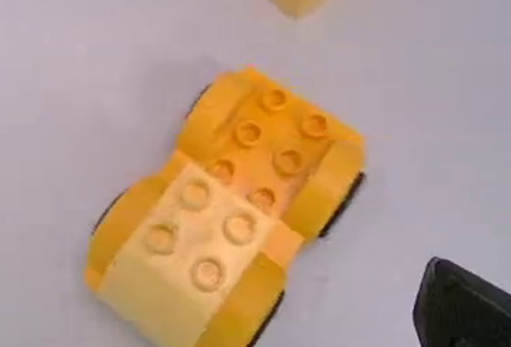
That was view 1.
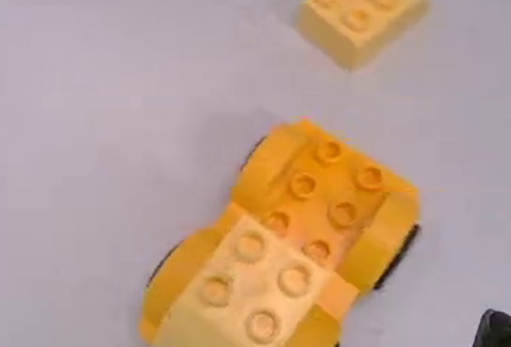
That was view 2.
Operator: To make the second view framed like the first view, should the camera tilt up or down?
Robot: down
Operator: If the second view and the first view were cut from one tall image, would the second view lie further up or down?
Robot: up
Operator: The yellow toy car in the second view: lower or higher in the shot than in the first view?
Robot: lower
